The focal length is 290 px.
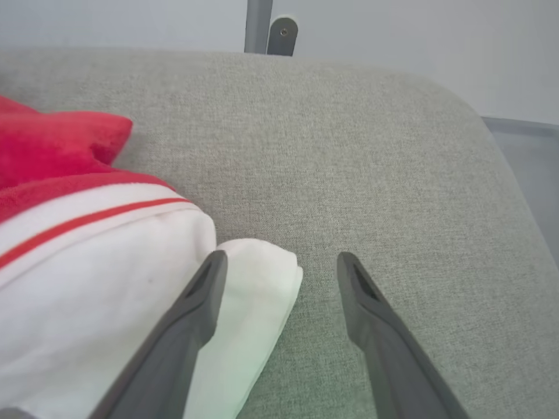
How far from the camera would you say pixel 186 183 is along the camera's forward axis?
184 mm

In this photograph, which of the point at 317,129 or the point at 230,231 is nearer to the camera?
the point at 230,231

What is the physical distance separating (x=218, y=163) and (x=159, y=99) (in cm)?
7.4

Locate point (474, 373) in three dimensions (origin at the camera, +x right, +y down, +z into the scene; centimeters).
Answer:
(11.6, 9.7, 16.8)

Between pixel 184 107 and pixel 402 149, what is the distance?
0.182m

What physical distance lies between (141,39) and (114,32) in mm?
32

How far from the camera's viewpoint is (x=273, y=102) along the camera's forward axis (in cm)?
24.3

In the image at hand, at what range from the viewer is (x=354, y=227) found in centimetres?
19.8

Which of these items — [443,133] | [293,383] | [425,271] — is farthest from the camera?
[443,133]

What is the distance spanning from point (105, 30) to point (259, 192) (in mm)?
344

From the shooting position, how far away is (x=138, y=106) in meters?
0.209

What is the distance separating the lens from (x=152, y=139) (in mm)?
195

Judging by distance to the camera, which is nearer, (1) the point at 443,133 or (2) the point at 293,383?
(2) the point at 293,383

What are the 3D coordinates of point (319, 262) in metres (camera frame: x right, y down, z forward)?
(0.025, 0.033, 0.179)

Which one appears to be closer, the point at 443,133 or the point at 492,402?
the point at 492,402

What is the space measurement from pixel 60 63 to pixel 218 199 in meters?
0.177

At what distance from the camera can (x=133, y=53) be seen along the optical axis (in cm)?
24.1

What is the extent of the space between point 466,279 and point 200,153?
203 millimetres

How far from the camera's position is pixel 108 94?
0.689ft

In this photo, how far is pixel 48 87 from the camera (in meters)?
0.204

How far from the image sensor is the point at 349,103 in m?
0.264

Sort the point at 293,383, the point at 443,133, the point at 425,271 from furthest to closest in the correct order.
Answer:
the point at 443,133 > the point at 425,271 > the point at 293,383

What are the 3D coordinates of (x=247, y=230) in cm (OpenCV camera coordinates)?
(-2.0, 1.3, 17.8)
